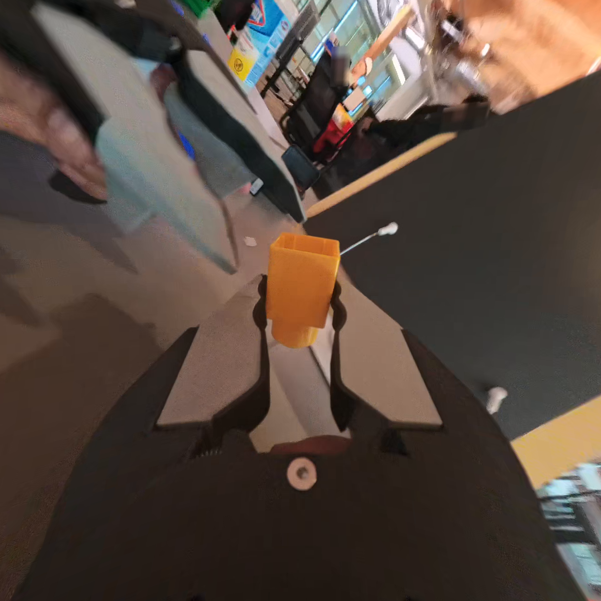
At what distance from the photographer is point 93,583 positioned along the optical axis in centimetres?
3.7

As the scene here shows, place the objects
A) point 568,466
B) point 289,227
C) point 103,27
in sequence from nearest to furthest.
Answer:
point 103,27 < point 568,466 < point 289,227

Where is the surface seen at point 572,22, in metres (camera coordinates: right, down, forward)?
(2.932, -2.996, 2.716)

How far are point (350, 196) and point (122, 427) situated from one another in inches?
10.97

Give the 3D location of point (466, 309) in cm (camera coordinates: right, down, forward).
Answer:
(16.4, 0.9, 25.0)

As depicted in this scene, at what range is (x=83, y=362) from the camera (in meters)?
0.154

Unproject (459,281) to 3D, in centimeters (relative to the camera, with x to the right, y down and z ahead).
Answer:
(16.0, -1.9, 25.4)

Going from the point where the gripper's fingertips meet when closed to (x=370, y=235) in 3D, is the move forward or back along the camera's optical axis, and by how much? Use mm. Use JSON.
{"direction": "forward", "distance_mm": 96}

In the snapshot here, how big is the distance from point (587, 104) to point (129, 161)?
1.515 ft

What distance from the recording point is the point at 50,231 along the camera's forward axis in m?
0.178

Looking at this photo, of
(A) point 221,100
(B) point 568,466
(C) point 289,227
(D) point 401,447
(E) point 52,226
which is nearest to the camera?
(D) point 401,447

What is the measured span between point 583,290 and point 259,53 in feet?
2.658

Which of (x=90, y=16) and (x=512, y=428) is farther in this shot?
(x=512, y=428)

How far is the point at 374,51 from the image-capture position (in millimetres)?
4949

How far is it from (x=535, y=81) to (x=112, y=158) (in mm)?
6169

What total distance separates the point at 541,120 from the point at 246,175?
0.345 m

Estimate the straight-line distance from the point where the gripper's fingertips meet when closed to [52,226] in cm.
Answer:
18.4

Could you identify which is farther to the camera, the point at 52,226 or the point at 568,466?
the point at 568,466

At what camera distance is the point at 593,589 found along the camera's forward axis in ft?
11.038

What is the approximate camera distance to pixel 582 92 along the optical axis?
28.6 centimetres

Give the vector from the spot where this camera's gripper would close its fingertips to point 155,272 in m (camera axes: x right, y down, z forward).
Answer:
(-0.127, -0.010, 0.070)

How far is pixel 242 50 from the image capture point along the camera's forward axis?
0.631 meters

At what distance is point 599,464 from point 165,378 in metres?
3.723

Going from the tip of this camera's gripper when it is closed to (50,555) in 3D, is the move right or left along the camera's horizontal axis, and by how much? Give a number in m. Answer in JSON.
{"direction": "left", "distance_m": 0.042}

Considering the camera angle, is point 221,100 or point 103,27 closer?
point 103,27

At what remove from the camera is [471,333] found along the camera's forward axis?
0.810ft

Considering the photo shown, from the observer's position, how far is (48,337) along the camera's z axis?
14.8cm
